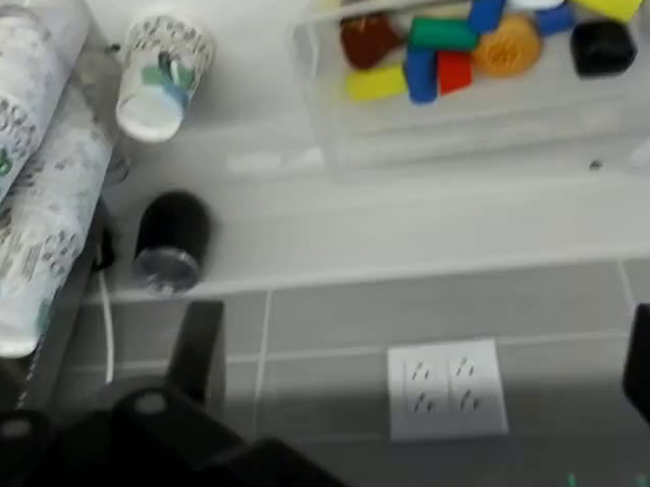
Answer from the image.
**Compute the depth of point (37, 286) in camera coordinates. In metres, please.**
0.594

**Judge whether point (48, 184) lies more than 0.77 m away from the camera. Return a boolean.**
false

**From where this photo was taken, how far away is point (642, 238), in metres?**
0.699

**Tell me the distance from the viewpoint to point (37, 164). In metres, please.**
0.610

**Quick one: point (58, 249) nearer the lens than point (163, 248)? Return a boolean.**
true

